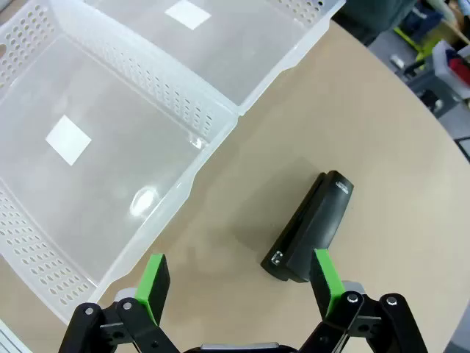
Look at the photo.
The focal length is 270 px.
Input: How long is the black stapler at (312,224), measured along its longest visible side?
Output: It's 11.9 cm long.
